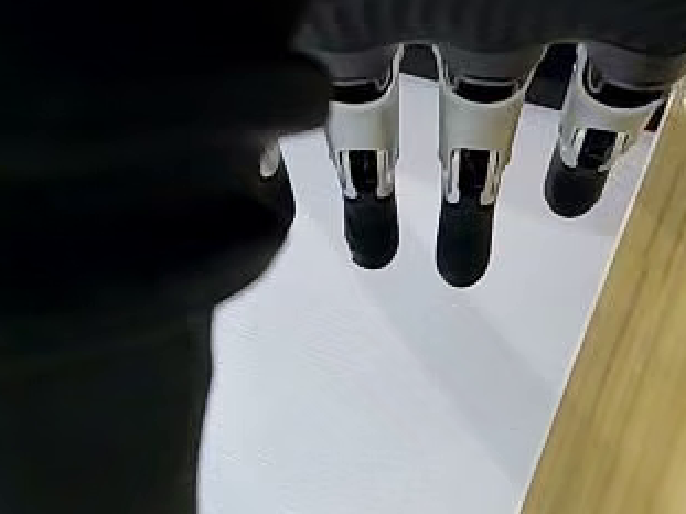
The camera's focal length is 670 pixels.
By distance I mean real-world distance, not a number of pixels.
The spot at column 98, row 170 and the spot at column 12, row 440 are 1.8 centimeters apart.
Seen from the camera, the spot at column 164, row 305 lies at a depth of 4.8 centimeters.
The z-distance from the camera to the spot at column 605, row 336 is 20.4 centimeters.
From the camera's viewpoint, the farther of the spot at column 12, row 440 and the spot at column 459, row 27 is the spot at column 459, row 27.
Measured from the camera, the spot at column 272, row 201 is 5.9 centimeters away.
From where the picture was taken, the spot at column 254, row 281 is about 6.1 centimeters away.
